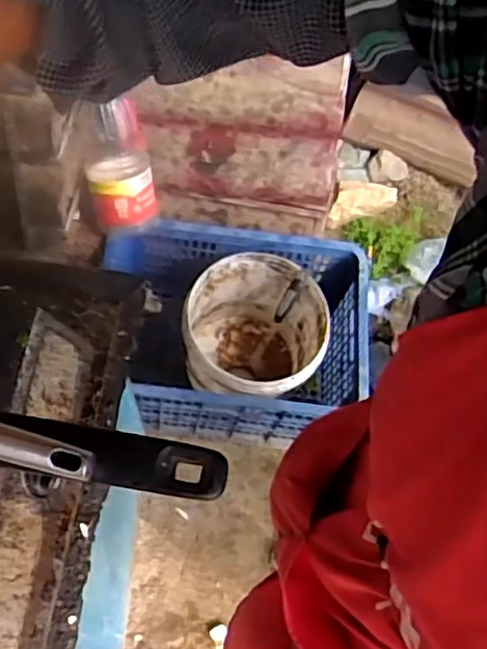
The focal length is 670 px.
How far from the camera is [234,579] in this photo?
130.5 centimetres

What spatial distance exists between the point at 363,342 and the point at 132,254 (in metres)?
0.488

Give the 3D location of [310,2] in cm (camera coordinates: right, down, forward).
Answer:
(2.7, -13.0, 27.9)

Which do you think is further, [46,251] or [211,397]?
[46,251]

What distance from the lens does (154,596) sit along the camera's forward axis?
1265 mm

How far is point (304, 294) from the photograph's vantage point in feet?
4.184

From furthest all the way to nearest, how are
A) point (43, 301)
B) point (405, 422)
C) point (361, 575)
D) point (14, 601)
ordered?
point (43, 301) → point (14, 601) → point (361, 575) → point (405, 422)

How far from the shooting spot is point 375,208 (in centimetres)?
164.0

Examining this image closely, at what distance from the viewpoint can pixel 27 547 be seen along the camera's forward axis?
0.562 metres

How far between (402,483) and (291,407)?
83.7cm

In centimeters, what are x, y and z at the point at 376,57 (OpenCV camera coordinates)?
(5.5, -11.1, 28.6)

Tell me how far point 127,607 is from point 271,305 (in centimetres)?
66.6

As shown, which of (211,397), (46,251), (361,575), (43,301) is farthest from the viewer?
(46,251)

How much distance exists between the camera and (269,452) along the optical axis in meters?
1.373

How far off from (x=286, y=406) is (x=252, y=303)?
1.067 ft

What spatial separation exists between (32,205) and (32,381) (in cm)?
67.8

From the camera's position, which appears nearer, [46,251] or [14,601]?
[14,601]

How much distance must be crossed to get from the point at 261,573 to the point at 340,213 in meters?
0.832

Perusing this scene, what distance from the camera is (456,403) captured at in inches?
11.31

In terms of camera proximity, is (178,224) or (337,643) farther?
(178,224)

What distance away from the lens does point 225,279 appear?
4.263 feet

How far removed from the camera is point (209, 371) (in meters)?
1.165

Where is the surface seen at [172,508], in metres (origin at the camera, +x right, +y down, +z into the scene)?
(-0.143, 0.373, 1.329)
